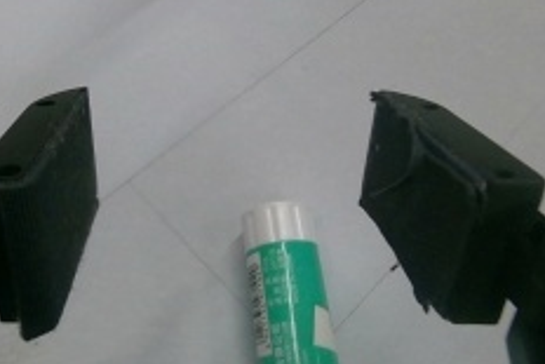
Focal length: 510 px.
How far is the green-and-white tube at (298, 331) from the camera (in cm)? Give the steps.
Real size ≈ 2.2 cm
Edge pixels: (256, 336), (329, 328)
Apparent size = √((329 - 256)² + (336 - 328)²) = 73 px
Distance from the camera = focal length × real size / apparent size = 510 × 2.2 / 73 = 15.4 cm
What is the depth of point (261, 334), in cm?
16.0
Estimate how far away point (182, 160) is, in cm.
20.4
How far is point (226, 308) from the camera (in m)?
0.181
